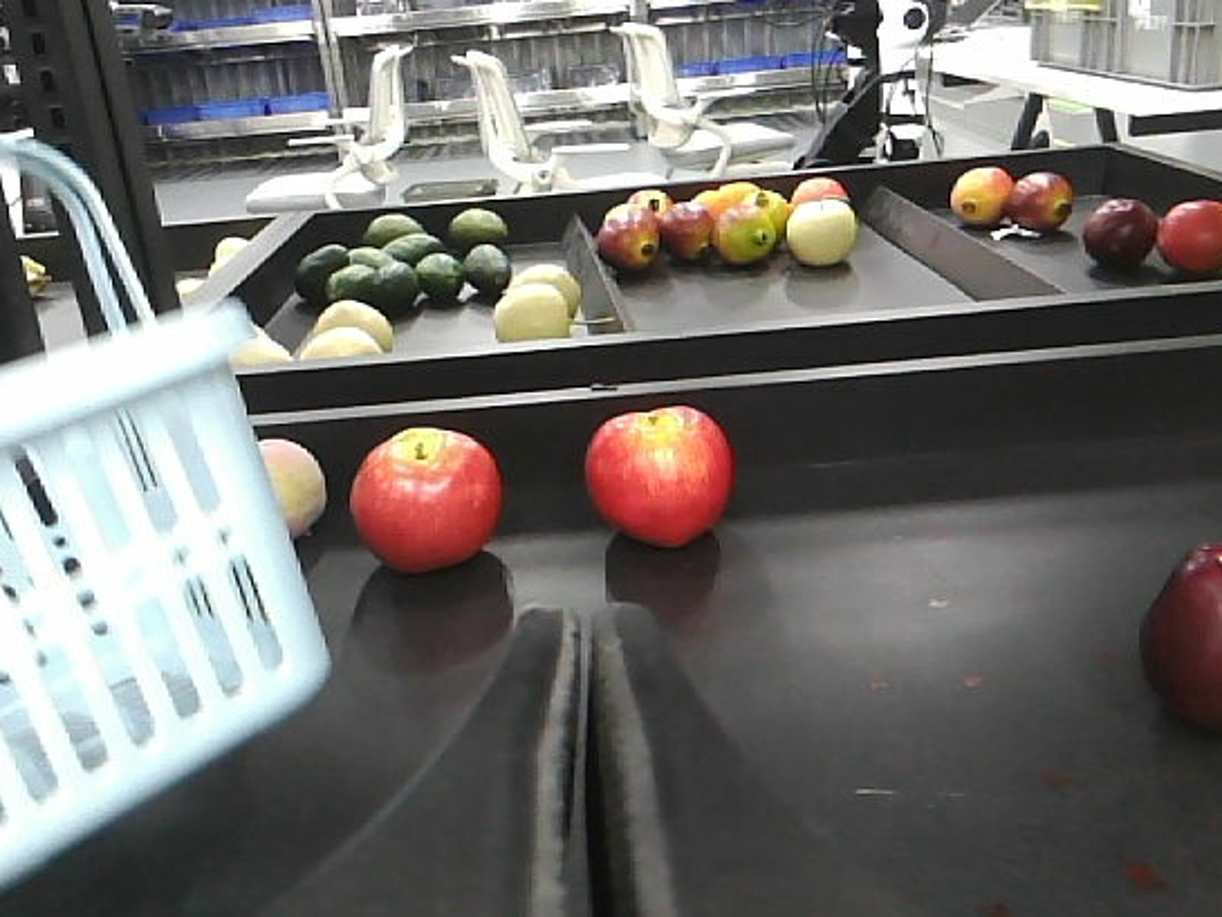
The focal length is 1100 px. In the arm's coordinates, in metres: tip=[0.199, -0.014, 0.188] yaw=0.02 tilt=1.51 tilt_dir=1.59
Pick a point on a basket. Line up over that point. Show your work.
Basket: at (90, 604)
Going straight down, the gripper lands: below the image
Error right in the image ~ -0.183 m
Error up in the image ~ 0.249 m
Image right, in the arm's axes = (cos(yaw), sin(yaw)) = (cos(0.02), sin(0.02)) = (1.000, 0.020)
Image up, in the arm's axes = (-sin(yaw), cos(yaw)) = (-0.020, 1.000)
Move = error right * image right + error up * image up = -0.183 * (1.000, 0.020) + 0.249 * (-0.020, 1.000) = (-0.188, 0.245) m
Target = tip + move = (0.199, -0.014) + (-0.188, 0.245) = (0.011, 0.231) m
Length of the move = sqrt((-0.188)**2 + 0.245**2) = 0.309 m
Lined up before the move (within 0.02 m)? 0.309 >= 0.02, so no
